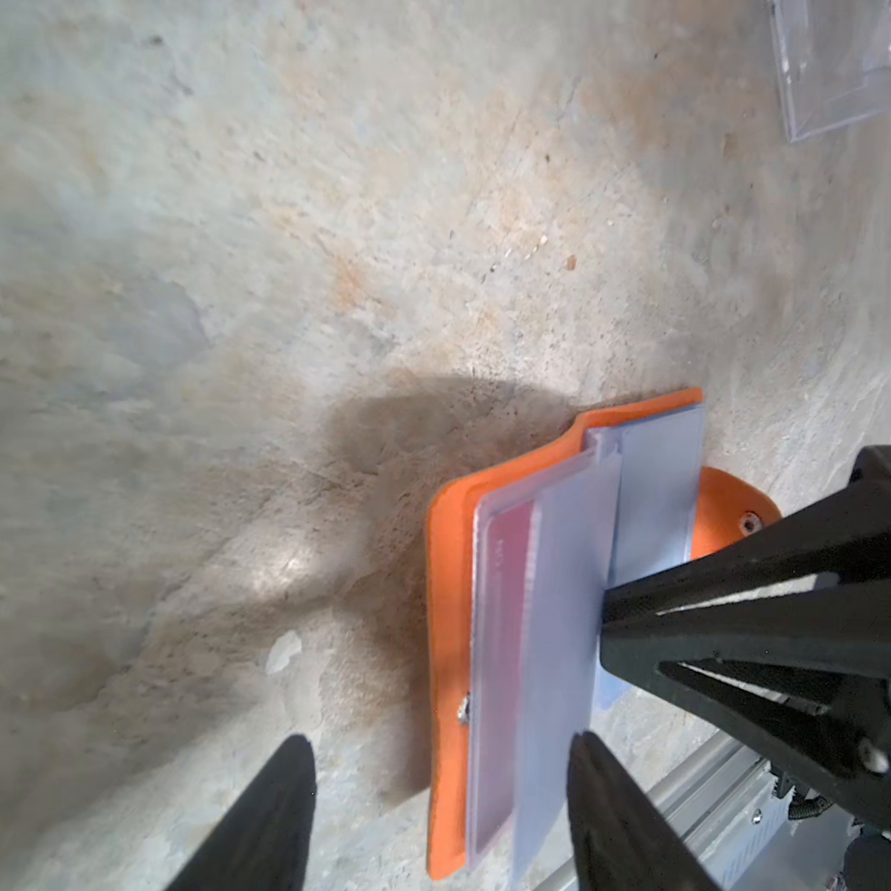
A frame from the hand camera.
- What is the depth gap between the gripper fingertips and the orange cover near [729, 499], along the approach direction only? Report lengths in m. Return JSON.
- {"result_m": 0.103}
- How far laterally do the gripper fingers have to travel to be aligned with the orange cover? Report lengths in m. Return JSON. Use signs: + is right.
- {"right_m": 0.114}
